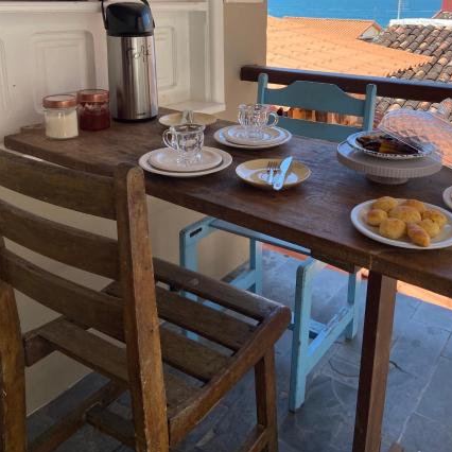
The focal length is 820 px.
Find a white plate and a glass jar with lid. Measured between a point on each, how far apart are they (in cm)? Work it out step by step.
White plate: at (437, 242), depth ≈ 170.2 cm
Glass jar with lid: at (61, 117), depth ≈ 227.9 cm
Gap across the image ≈ 99.3 cm
Depth gap = 227.9 − 170.2 = 57.7 cm
Total distance = √(gap across the image² + depth gap²) = √(99.3² + 57.7²) = 114.8 cm
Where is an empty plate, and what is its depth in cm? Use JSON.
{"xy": [186, 174], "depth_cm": 201.2}
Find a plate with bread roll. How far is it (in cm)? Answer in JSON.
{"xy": [407, 223], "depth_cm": 173.4}
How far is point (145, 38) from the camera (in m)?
2.433
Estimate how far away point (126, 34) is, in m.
2.387
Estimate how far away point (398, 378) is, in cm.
276.6
